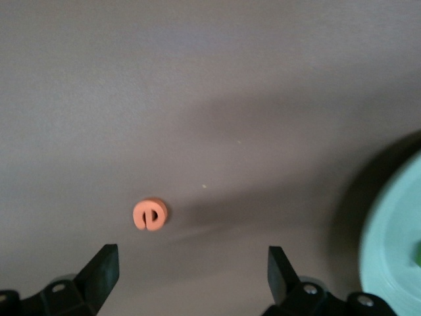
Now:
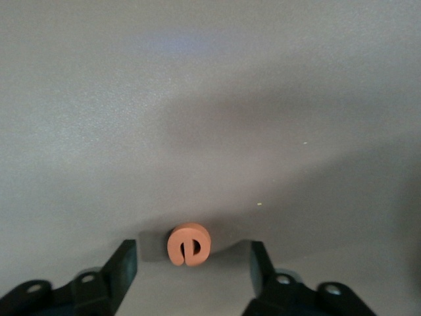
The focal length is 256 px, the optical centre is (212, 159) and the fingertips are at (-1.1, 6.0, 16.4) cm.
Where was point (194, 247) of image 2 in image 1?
[153, 215]
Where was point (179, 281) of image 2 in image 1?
[142, 242]
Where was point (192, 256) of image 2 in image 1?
[151, 222]
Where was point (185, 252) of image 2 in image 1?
[146, 219]
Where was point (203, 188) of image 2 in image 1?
[168, 173]
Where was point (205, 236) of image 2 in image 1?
[162, 208]
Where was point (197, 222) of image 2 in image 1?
[157, 197]
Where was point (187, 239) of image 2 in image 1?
[148, 209]
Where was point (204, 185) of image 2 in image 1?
[169, 171]
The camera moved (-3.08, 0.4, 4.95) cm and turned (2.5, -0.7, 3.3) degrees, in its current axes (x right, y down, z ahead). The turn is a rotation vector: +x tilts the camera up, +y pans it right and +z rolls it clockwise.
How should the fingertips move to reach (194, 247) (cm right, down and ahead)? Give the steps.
Match in image 1: (153, 215)
Lens distortion: small
Corrected for the turn = (153, 215) rotated by (-2.5, 0.7, -3.3) degrees = (159, 230)
Shift in x = 159 - 194 = -35 px
Pixels from centre = 159 - 212 = -53 px
Depth = (focal length * move right - pixels from centre * move ahead) / shift = (256 * (-3.08) - (-53) * 4.95) / (-35) = (-788.48 - (-262.35)) / (-35) = -526.13 / (-35) = 15.0 cm
Right of the camera = (x - centre x) * depth / focal length = (194 - 212) * 15.0 / 256 = -1.1 cm
Down from the camera = (y - centre y) * depth / focal length = (247 - 159) * 15.0 / 256 = 5.2 cm
Offset = (right, down, depth) - fingertips = (-1.1, 5.2, 15.0) - (-1.1, 6.0, 16.4) = (0.0, -0.8, -1.4) cm
Between the fingers? yes
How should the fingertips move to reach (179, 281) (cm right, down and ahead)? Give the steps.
Match in image 1: (142, 242)
Lens distortion: small
Corrected for the turn = (142, 242) rotated by (-2.5, 0.7, -3.3) degrees = (150, 258)
Shift in x = 150 - 179 = -29 px
Pixels from centre = 150 - 212 = -62 px
Depth = (focal length * move right - pixels from centre * move ahead) / shift = (256 * (-3.08) - (-62) * 4.95) / (-29) = (-788.48 - (-306.9)) / (-29) = -481.58 / (-29) = 16.6 cm
Right of the camera = (x - centre x) * depth / focal length = (179 - 212) * 16.6 / 256 = -2.1 cm
Down from the camera = (y - centre y) * depth / focal length = (281 - 159) * 16.6 / 256 = 7.9 cm
Offset = (right, down, depth) - fingertips = (-2.1, 7.9, 16.6) - (-1.1, 6.0, 16.4) = (-1.0, 1.9, 0.2) cm
Between the fingers? no
